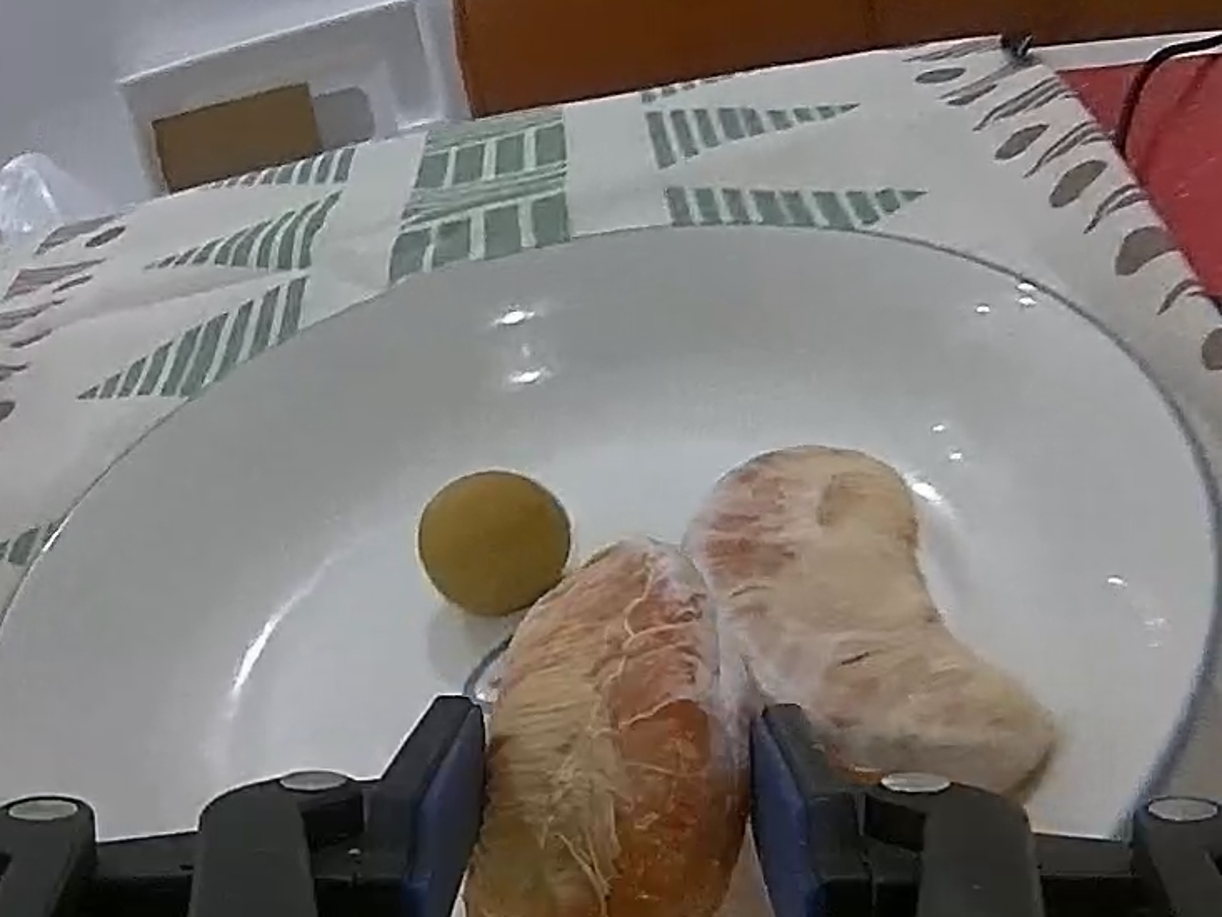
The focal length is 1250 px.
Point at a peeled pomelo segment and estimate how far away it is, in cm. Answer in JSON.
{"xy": [609, 764], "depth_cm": 12.8}
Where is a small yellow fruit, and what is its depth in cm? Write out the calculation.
Pixel: (489, 541)
Endpoints: (440, 595), (546, 489)
Apparent span = sqrt((546 - 440)**2 + (595 - 489)**2) = 150 px
Physical span ~ 2.9 cm
Distance = focal length * physical span / apparent span = 1250 * 2.9 / 150 = 24.2 cm
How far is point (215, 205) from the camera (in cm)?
48.3
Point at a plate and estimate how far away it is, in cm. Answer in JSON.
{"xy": [1024, 364], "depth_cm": 22.1}
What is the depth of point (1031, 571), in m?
0.197
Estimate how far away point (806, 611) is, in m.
0.194
